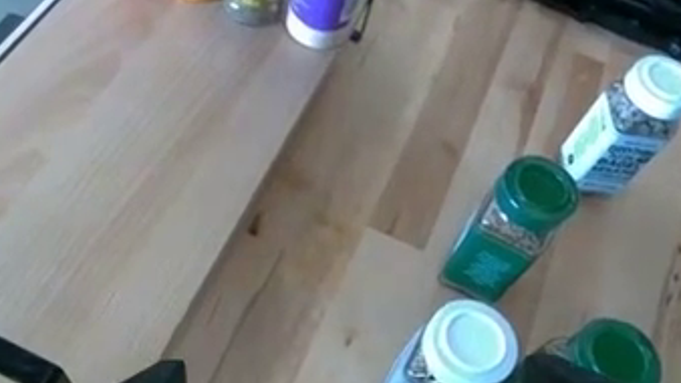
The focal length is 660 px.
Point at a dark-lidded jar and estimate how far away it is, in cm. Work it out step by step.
Position in the image: (532, 198)
Endpoints: (481, 209), (539, 252)
Span in the image = sqrt((539 - 481)**2 + (252 - 209)**2) = 72 px
Actual span ~ 4.2 cm
Distance = focal length * actual span / span in the image = 660 * 4.2 / 72 = 38.5 cm
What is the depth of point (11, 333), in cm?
35.2
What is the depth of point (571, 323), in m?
0.453
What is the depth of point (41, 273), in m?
0.371
